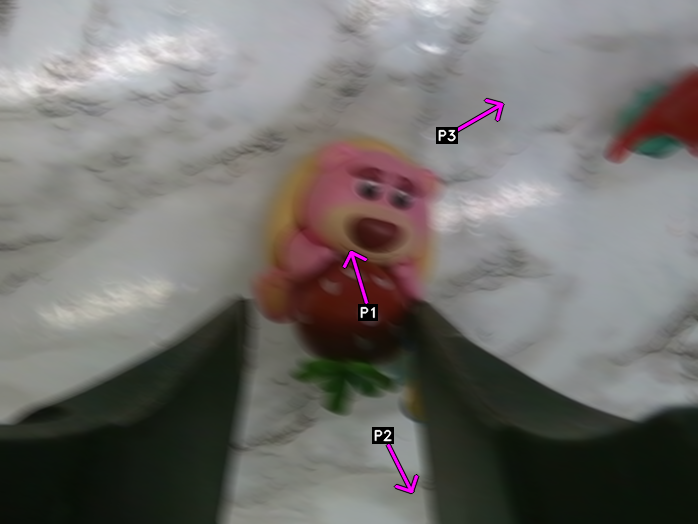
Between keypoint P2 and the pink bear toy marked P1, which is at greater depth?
Keypoint P2
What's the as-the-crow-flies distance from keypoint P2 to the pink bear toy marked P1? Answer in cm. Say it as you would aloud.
Twelve centimetres
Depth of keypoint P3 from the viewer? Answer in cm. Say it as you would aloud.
Eighteen centimetres
